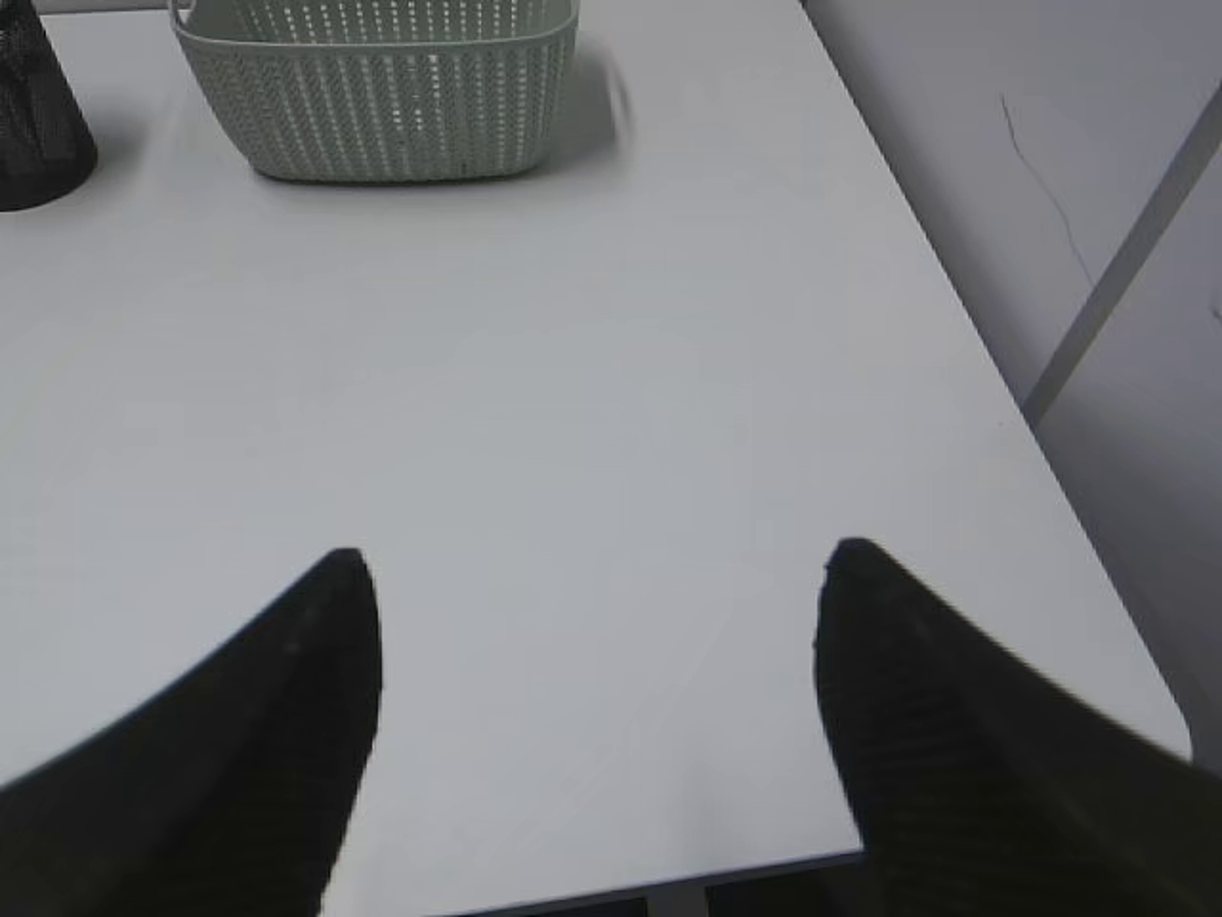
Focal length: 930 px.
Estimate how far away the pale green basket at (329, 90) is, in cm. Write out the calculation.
Real span ~ 17.5 cm
Edges: (203, 90), (562, 90)
Span in the image = 562 - 203 = 359 px
Depth = focal length * real span / span in the image = 930 * 17.5 / 359 = 45.3 cm
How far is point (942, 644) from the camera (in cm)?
9.2
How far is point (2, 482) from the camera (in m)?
0.384
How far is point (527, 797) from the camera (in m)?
0.316
